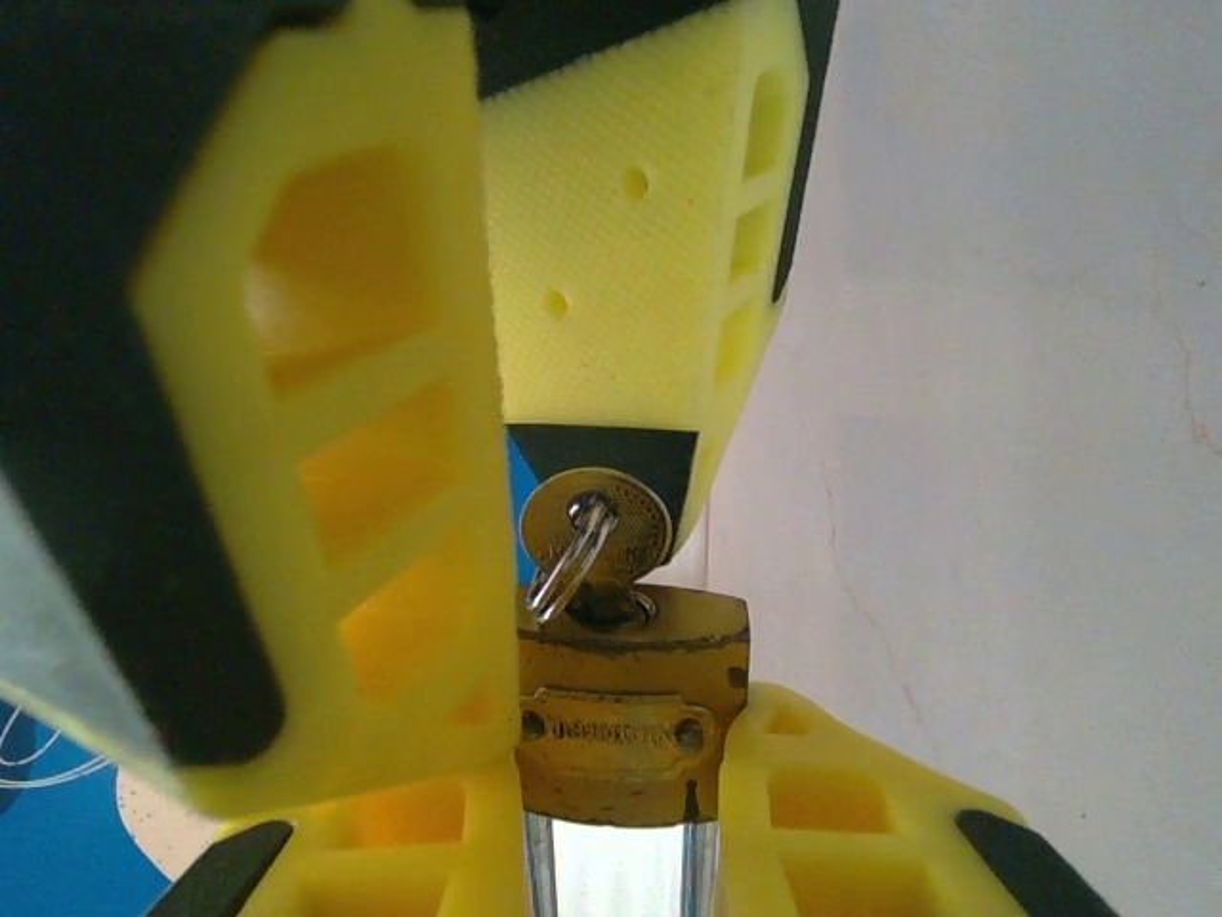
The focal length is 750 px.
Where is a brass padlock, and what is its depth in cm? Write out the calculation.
Pixel: (631, 705)
Endpoints: (632, 587), (632, 826)
Span in the image = 826 - 587 = 239 px
True span ~ 2.5 cm
Distance from the camera = focal length * true span / span in the image = 750 * 2.5 / 239 = 7.8 cm
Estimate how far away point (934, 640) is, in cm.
29.8
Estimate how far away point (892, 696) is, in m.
0.327
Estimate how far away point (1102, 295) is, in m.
0.221
